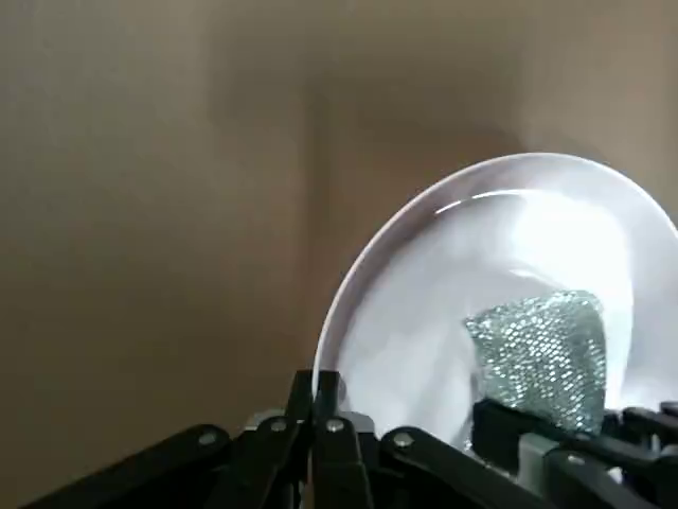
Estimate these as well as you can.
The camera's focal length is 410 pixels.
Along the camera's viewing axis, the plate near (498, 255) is 0.17 meters out.
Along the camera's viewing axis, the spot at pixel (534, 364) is 0.17 meters out.
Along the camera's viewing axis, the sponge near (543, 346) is 0.17 meters out.
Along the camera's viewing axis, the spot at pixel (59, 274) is 0.13 meters out.
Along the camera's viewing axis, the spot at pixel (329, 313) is 0.15 meters out.
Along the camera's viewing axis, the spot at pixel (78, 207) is 0.13 meters out.
